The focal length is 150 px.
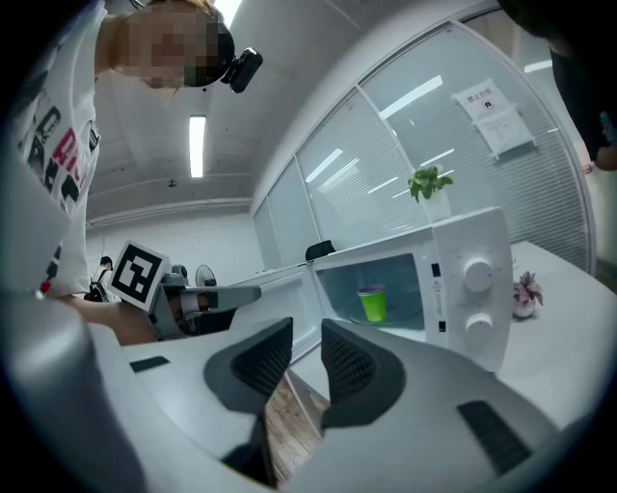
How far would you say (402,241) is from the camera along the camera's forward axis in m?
0.223

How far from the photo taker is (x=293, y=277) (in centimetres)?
39.9

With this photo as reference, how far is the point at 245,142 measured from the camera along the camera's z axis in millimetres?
2471

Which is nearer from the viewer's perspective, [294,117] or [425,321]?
[425,321]

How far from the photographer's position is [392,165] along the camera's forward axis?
0.910m

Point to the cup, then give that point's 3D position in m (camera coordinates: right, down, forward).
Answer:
(373, 305), at (0.153, 0.144, 0.323)

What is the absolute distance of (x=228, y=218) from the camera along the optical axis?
3.207 m

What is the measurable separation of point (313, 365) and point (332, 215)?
133.1cm

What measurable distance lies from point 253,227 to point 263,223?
68.4cm

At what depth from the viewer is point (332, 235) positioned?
151.4 centimetres

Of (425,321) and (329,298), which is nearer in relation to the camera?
(425,321)

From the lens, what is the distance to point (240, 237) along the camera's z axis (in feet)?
10.618

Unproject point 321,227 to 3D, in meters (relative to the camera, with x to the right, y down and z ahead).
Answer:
(0.120, -0.213, 1.615)

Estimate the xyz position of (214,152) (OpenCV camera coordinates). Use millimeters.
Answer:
(-2055, -2010, 2435)

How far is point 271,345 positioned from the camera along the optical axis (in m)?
0.075

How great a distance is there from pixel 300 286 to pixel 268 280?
0.100 meters

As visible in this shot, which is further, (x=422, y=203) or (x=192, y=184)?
(x=192, y=184)

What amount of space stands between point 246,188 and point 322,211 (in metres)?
2.764
